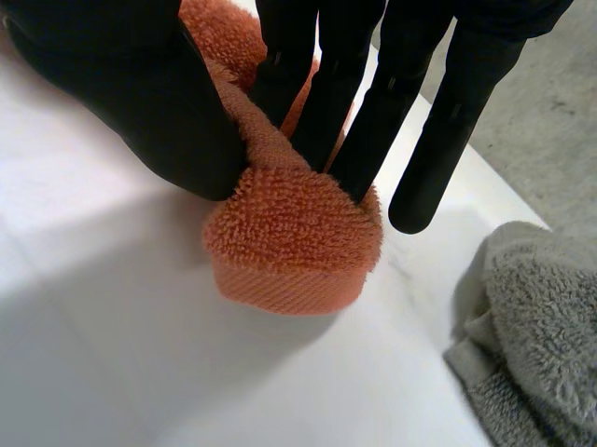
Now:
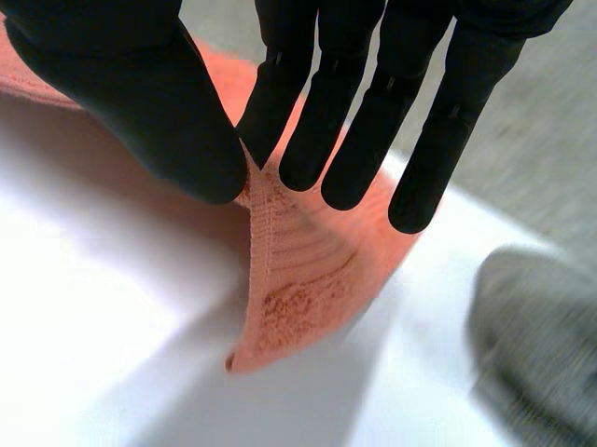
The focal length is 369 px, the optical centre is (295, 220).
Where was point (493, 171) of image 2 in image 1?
[530, 148]
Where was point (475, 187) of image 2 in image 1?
[504, 161]
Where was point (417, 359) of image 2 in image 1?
[394, 305]
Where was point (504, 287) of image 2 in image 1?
[515, 253]
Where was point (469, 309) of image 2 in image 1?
[465, 273]
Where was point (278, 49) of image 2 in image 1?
on the gripper
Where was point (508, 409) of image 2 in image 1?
[479, 380]
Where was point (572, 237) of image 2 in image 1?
[590, 238]
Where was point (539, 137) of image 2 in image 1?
[595, 120]
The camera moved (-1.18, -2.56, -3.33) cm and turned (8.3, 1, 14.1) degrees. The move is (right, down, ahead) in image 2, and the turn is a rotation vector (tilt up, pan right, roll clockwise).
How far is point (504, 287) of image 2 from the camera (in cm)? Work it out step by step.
In image 1: (515, 253)
Lens distortion: small
Corrected for the turn = (515, 253) rotated by (-8.3, -1, -14.1) degrees = (517, 252)
Parallax in y = 252 - 287 = -35 px
Pixels from centre = 252 - 220 = 32 px
Depth = (focal length · move down - pixels from centre · move ahead) / parallax = (369 · (-2.56) - 32 · (-3.33)) / (-35) = (-944.64 - (-106.56)) / (-35) = -838.08 / (-35) = 23.9 cm
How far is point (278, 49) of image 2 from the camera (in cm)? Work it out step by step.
In image 1: it moves with the camera, so can't triangulate
Depth by eye ≈ 12.5 cm
